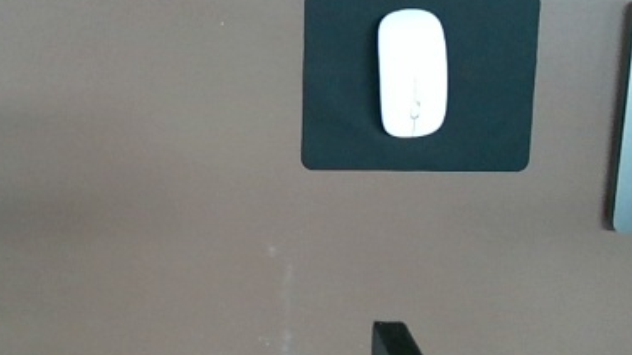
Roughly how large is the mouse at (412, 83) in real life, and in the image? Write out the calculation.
Real size ≈ 11.3 cm
Opposite edges: (410, 8), (415, 136)
Size in the image = √((415 − 410)² + (136 − 8)²) = 128 px
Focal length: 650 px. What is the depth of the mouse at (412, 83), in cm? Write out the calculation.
Depth = focal length × real size / size in the image = 650 × 11.3 / 128 = 57.4 cm
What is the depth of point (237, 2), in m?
0.572
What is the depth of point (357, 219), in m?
0.601
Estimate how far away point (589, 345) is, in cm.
61.8
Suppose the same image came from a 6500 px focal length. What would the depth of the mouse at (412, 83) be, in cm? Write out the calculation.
Depth = focal length × real size / size in the image = 6500 × 11.3 / 128 = 573.8 cm
